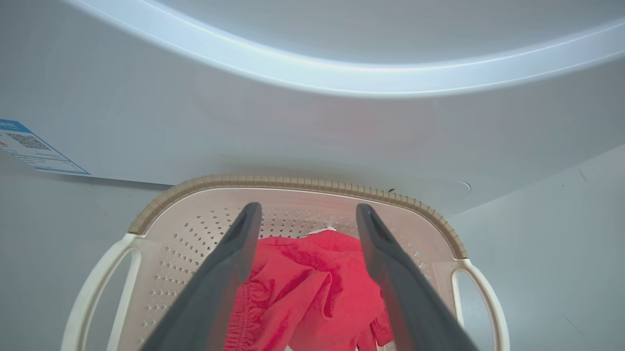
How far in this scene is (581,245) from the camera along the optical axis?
46.3 centimetres

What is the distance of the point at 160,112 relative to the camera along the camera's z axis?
18.1 cm

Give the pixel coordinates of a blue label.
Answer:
[34, 148]

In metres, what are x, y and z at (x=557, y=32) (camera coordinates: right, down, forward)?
(0.138, -0.089, 0.125)

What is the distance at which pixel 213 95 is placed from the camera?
0.166 metres

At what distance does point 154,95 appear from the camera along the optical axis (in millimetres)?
164

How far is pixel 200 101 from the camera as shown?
0.559ft

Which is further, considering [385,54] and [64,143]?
[64,143]

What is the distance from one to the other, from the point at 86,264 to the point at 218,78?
0.265 meters

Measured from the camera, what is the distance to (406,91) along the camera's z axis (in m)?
0.161

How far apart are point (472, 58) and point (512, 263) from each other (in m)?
0.411

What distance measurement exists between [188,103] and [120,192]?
200 mm

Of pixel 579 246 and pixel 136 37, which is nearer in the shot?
pixel 136 37

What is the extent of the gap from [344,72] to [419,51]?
4.5 cm

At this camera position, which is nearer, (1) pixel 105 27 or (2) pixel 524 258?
(1) pixel 105 27

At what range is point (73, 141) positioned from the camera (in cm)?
21.2

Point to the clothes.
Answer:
(312, 292)

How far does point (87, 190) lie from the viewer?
281 mm

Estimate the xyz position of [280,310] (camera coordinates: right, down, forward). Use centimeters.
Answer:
(-2.2, 8.0, 15.7)
